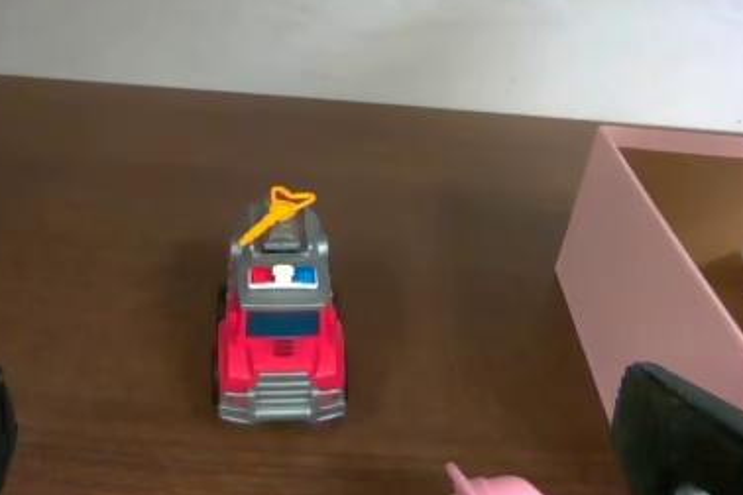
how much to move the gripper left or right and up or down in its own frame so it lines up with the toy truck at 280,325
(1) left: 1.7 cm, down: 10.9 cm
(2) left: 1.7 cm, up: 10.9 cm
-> 1
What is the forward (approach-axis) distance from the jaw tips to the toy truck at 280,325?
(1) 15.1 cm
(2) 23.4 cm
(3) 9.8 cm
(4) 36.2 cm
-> 1
